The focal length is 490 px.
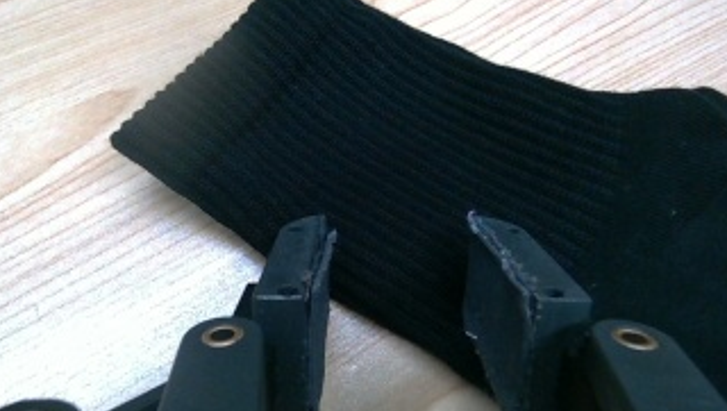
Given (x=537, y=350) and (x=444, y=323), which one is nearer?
(x=537, y=350)

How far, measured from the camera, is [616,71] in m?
0.155

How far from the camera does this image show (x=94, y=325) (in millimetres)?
102

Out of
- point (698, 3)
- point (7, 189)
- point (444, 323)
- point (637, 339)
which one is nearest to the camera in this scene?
point (637, 339)

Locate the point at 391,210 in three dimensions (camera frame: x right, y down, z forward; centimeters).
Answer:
(0.6, 0.1, 10.2)

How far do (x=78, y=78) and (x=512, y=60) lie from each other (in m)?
0.125

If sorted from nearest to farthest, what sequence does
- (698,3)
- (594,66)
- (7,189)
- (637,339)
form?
1. (637,339)
2. (7,189)
3. (594,66)
4. (698,3)

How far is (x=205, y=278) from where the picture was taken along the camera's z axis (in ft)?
0.362

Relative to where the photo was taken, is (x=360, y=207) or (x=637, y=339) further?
(x=360, y=207)

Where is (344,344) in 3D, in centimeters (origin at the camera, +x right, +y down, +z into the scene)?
(-0.4, 3.0, 10.6)

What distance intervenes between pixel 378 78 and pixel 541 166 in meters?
0.045

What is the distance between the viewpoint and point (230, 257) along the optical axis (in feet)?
0.365

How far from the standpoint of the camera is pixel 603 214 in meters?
0.106

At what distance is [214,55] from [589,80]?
0.109 m

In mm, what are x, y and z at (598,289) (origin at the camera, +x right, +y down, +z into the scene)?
(47, 17, 98)

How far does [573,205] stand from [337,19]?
7.7 centimetres

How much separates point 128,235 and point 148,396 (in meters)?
0.057

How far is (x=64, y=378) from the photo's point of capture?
9.7 cm

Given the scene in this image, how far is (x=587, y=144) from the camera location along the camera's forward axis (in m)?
0.117

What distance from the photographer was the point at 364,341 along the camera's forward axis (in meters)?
0.106

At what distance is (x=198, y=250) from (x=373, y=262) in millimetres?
43

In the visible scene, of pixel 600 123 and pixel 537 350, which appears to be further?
pixel 600 123

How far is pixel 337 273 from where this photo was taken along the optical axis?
0.096 m
